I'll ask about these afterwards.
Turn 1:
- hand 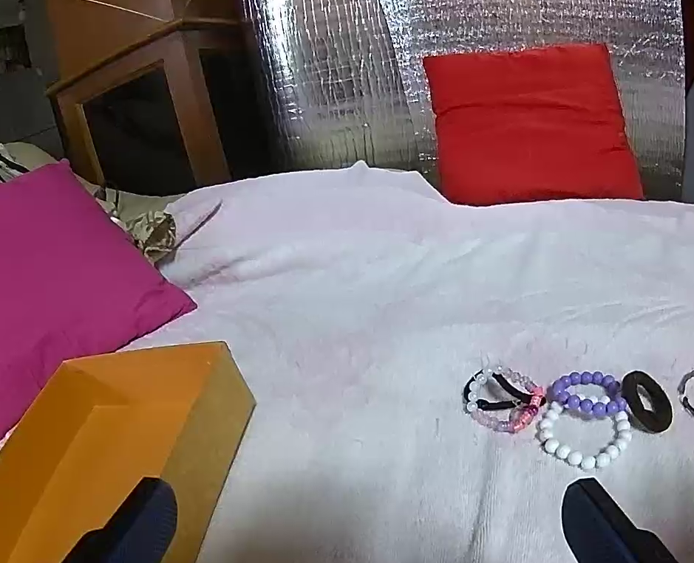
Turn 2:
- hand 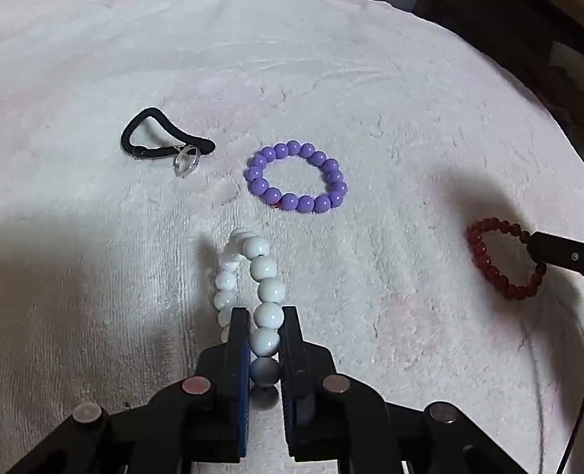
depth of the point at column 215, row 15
Approximately 33.9 centimetres
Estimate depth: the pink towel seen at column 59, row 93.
Approximately 21.1 centimetres
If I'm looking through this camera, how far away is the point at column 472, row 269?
Approximately 20.2 centimetres
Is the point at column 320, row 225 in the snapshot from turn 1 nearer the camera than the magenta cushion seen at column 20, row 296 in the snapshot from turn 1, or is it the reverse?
The magenta cushion seen at column 20, row 296 in the snapshot from turn 1
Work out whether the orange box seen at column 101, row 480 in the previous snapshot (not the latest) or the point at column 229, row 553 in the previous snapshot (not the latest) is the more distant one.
The orange box seen at column 101, row 480 in the previous snapshot (not the latest)
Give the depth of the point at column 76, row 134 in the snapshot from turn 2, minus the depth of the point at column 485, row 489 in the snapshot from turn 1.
-5.2 centimetres
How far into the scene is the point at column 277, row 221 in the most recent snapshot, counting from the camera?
Approximately 18.8 centimetres
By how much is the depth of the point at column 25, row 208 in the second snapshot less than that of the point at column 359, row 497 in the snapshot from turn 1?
10.5 centimetres
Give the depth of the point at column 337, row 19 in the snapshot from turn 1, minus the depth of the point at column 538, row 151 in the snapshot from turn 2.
58.3 centimetres
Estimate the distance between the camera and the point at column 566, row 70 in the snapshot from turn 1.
Approximately 80.0 centimetres
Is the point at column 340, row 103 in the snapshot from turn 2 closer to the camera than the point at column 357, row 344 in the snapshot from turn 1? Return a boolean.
True
